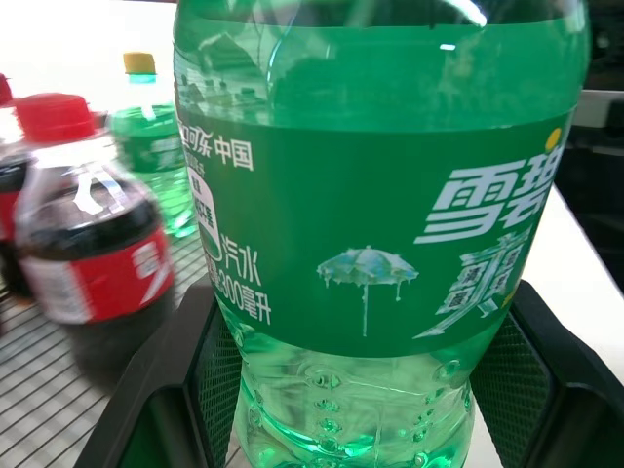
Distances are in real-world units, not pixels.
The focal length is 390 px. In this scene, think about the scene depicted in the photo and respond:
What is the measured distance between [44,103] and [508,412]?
18.3 cm

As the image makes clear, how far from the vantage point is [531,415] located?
0.062 meters

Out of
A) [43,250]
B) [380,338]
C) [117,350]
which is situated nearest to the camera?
[380,338]

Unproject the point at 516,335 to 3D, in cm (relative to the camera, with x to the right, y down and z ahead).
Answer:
(3.6, 1.7, 6.6)

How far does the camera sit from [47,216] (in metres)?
0.159

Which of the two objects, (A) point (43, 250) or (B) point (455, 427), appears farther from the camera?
(A) point (43, 250)

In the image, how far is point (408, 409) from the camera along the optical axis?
6.9cm

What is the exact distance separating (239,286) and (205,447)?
30 millimetres

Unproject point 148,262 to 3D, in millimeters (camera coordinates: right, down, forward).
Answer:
(-76, 13, 180)

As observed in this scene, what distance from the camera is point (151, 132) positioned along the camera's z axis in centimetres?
29.9

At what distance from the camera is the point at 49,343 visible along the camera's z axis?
247mm

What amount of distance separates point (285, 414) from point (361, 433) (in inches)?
0.59

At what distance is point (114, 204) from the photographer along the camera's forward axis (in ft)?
0.554

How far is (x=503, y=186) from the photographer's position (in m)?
0.053

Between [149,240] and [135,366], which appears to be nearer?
[135,366]

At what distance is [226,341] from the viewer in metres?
0.074
